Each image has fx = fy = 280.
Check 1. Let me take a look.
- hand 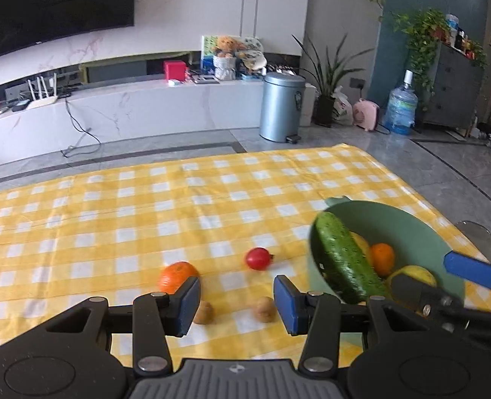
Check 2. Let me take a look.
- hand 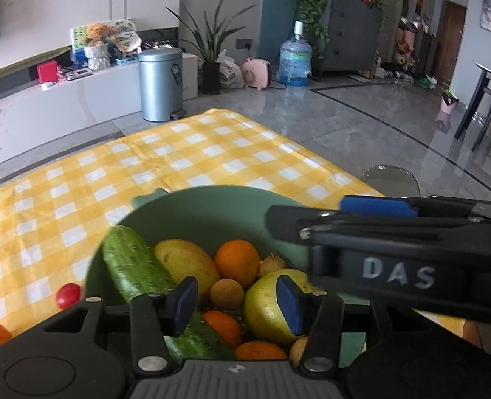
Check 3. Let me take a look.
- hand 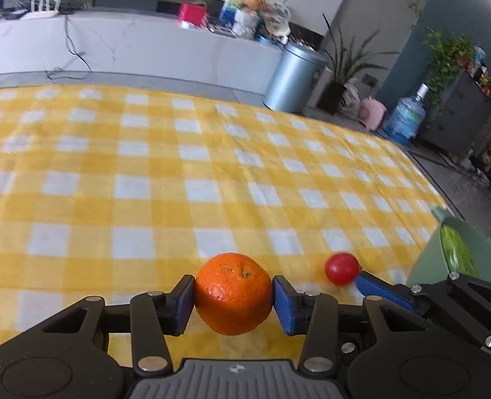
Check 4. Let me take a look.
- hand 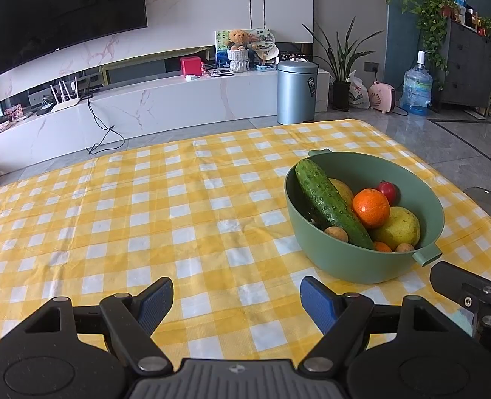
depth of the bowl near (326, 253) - 26.5 centimetres
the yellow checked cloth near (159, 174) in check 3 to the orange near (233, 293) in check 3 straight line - 15.5 centimetres
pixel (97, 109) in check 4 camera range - 150.4 centimetres
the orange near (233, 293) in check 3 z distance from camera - 12.5 centimetres
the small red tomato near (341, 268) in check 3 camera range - 21.4 centimetres
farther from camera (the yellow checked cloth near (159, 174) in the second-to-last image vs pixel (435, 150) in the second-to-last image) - pixel (435, 150) in the second-to-last image
